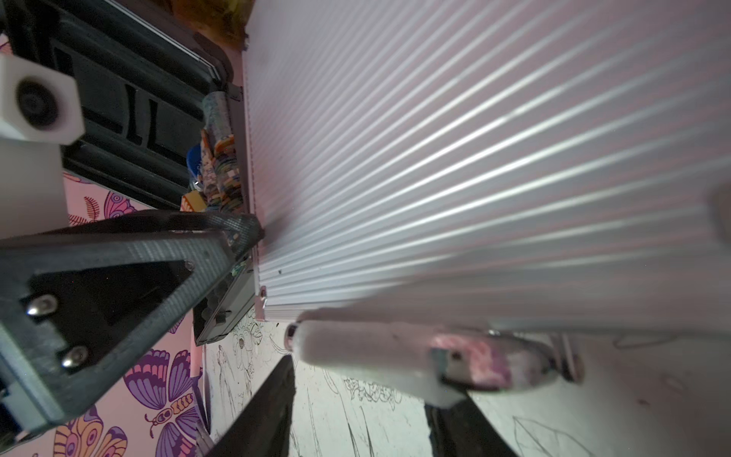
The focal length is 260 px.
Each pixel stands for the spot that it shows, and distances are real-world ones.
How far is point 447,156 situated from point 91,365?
0.15m

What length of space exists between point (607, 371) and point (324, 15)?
0.549 ft

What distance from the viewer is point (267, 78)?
0.16 metres

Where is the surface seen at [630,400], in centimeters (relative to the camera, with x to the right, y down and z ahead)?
(8.8, 5.3, 8.3)

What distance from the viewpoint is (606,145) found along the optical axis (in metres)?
0.04

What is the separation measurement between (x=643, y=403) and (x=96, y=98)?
0.60m

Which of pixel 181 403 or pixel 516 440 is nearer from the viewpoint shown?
pixel 516 440

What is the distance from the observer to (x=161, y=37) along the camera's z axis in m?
0.28

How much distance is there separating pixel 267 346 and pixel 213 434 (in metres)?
0.39

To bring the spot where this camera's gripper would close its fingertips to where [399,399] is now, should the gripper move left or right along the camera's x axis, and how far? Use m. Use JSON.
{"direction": "right", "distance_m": 0.024}

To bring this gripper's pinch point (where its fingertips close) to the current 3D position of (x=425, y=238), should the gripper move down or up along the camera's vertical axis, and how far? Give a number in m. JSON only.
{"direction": "up", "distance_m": 0.047}

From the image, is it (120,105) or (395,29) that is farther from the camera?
(120,105)

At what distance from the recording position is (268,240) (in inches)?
6.10

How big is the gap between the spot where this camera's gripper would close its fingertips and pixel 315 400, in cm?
16.7

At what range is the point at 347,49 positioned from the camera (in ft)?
0.32

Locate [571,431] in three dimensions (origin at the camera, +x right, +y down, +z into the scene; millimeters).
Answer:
(78, 71, 94)

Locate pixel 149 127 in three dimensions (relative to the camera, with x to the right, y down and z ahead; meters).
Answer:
(-0.323, -0.139, 0.396)

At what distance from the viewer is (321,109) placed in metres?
0.11

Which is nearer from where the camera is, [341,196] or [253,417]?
[253,417]

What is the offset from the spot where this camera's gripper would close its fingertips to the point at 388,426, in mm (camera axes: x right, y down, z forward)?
(18, 68, 66)

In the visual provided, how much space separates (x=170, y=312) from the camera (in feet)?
0.36

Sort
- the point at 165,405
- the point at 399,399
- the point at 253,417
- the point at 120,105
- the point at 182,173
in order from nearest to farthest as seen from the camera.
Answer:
the point at 253,417 < the point at 399,399 < the point at 120,105 < the point at 182,173 < the point at 165,405

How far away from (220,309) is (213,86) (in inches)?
9.84

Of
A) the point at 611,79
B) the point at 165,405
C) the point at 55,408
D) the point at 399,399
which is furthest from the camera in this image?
the point at 165,405

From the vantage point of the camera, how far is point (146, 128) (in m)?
0.40

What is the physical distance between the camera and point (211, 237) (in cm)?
11.2

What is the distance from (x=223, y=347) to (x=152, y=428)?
36.3 cm
